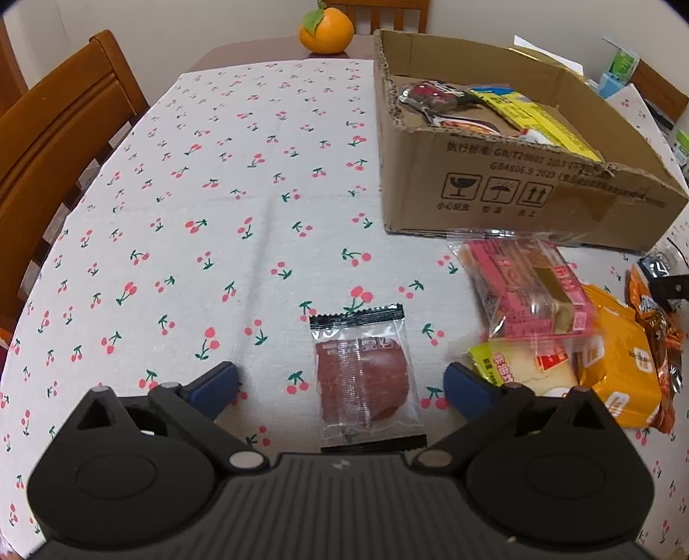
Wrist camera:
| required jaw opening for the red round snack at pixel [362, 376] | 3.9 cm. |
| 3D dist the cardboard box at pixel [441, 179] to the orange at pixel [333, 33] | 36.6 cm. |
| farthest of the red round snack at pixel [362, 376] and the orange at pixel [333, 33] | The orange. |
